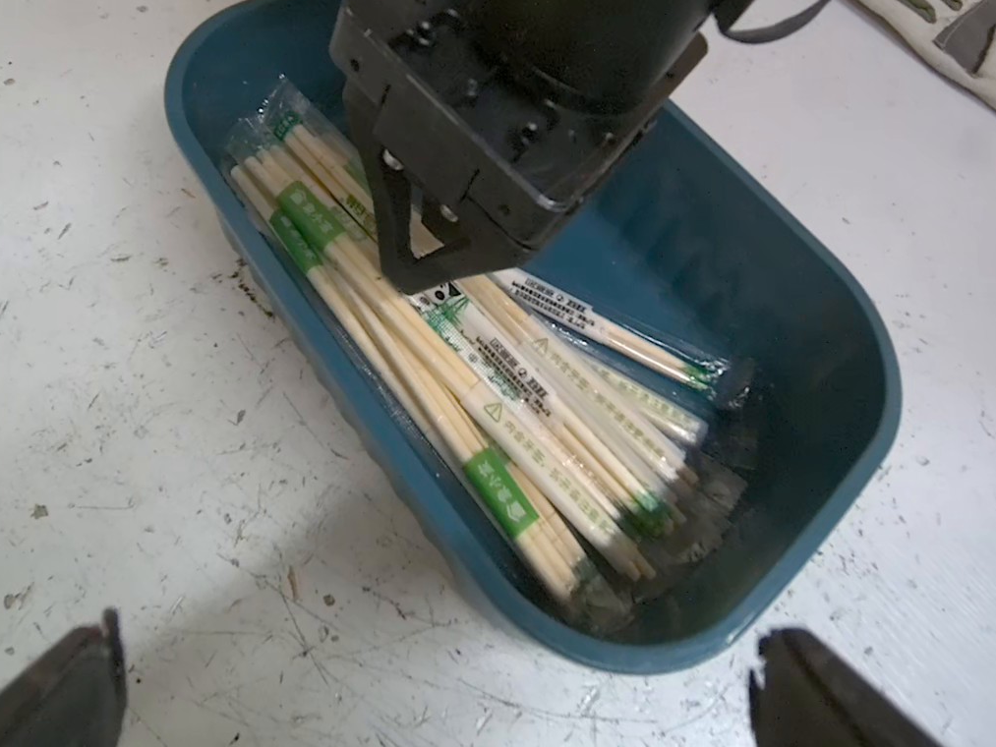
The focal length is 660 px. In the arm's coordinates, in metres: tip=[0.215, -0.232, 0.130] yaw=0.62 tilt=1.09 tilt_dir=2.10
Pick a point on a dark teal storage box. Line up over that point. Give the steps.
Dark teal storage box: pixel (690, 256)
Going straight down, the gripper lands at: (373, 719)
Offset right in the picture ≈ 0.121 m
Offset up in the picture ≈ 0.153 m
Picture right, in the arm's axes = (cos(yaw), sin(yaw)) = (cos(0.62), sin(0.62)) = (0.814, 0.581)
Picture up, in the arm's axes = (-sin(yaw), cos(yaw)) = (-0.581, 0.814)
Move = offset right × picture right + offset up × picture up = 0.121 × (0.814, 0.581) + 0.153 × (-0.581, 0.814) = (0.010, 0.195) m
Goal = tip + move = (0.215, -0.232) + (0.010, 0.195) = (0.225, -0.037) m
Distance to move = √(0.010² + 0.195²) = 0.195 m
Lined up before moving (within 0.02 m)? 0.195 ≥ 0.02, so no
